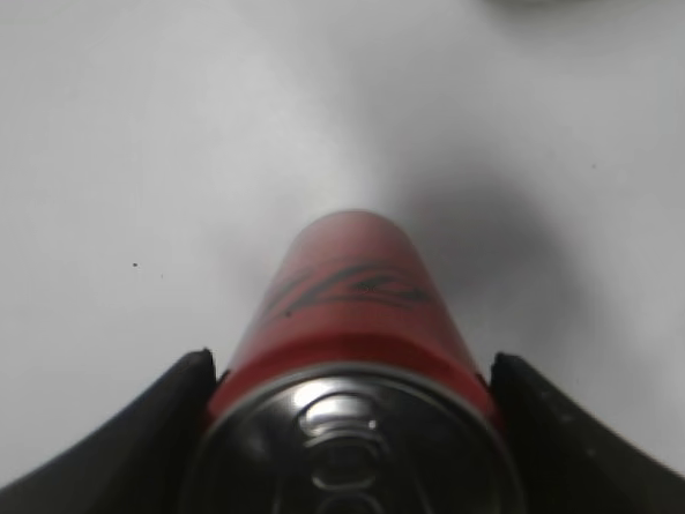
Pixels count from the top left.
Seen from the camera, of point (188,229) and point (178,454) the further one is point (188,229).
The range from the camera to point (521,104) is 204 mm.
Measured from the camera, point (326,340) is 88 mm away.
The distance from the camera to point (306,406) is 83 mm.
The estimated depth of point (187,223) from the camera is 210 mm.
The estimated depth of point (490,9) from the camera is 197 mm.
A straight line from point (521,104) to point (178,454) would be 166 mm long.
